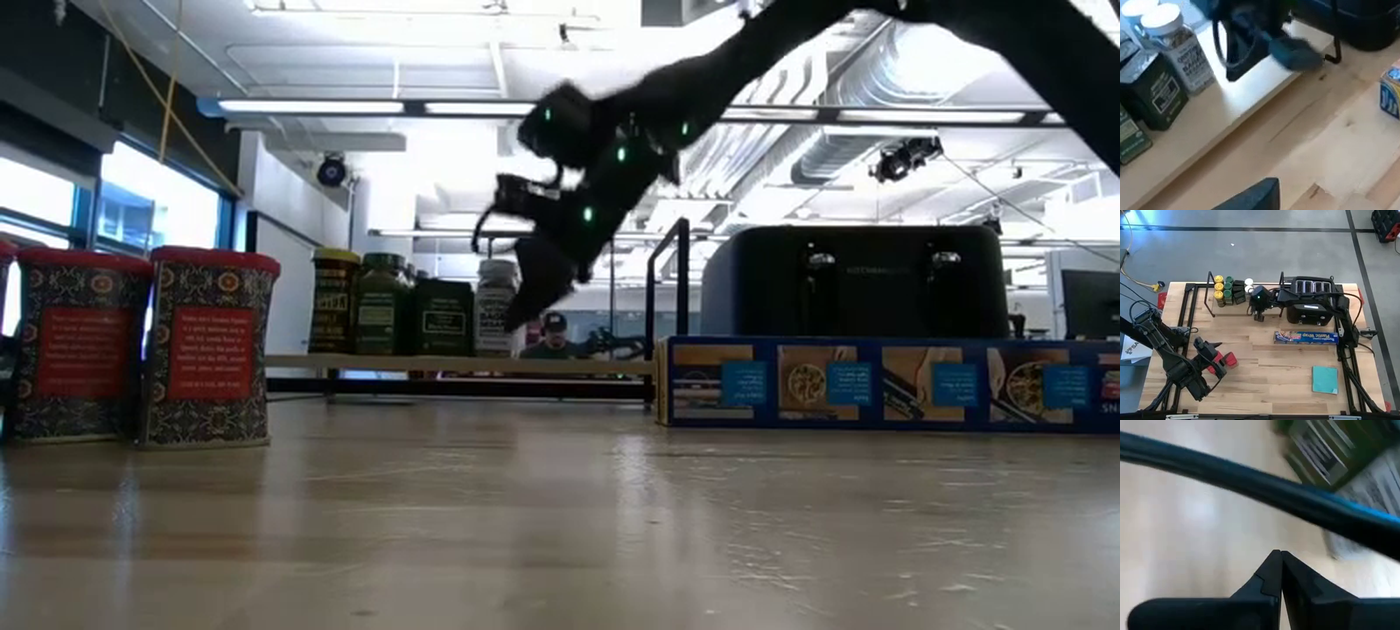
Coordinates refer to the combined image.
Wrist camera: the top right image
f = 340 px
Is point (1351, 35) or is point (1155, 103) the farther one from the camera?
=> point (1351, 35)
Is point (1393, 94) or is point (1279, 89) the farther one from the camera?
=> point (1279, 89)
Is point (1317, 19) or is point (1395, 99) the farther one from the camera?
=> point (1317, 19)
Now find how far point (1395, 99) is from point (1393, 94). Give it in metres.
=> 0.008
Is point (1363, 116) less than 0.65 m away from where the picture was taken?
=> Yes
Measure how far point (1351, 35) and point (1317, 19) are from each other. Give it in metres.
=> 0.071
